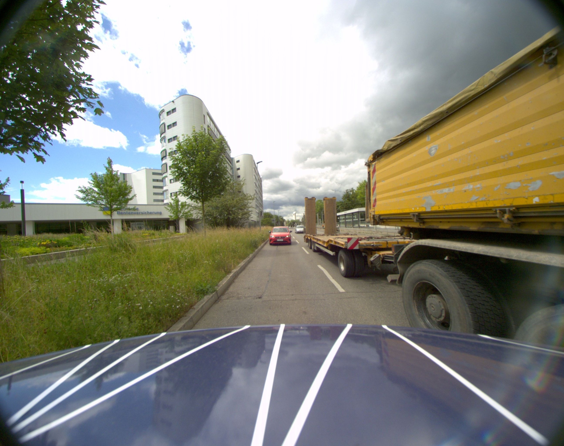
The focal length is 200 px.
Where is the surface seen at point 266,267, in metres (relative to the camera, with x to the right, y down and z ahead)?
(-0.68, 1.71, 8.12)

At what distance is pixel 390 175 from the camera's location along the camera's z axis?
284 centimetres

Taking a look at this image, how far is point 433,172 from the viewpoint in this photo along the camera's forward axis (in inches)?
78.8

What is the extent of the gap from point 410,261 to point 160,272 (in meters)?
5.50

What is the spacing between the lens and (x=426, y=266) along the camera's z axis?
2676mm

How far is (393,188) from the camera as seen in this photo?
2.77 metres

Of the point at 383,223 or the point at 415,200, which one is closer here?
the point at 415,200

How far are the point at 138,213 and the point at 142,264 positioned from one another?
35.4 meters

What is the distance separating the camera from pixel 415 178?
2280mm

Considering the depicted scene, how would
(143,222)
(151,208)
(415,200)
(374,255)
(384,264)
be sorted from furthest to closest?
(143,222) → (151,208) → (374,255) → (384,264) → (415,200)

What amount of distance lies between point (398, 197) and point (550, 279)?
1524 mm

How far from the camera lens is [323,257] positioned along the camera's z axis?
32.3 ft

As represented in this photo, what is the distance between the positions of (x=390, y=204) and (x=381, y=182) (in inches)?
17.5

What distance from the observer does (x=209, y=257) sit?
6960 mm

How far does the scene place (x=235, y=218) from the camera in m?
18.7

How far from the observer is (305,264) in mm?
8177

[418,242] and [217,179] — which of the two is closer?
[418,242]

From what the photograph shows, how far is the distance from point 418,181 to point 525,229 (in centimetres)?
104

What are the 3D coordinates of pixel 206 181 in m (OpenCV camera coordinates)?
(-4.60, -2.62, 11.84)

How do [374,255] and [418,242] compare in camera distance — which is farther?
[374,255]

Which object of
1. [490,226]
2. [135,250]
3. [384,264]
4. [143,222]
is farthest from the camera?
[143,222]

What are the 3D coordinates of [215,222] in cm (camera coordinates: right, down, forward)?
(-718, -29, 2093)

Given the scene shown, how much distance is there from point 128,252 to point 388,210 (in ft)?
24.0
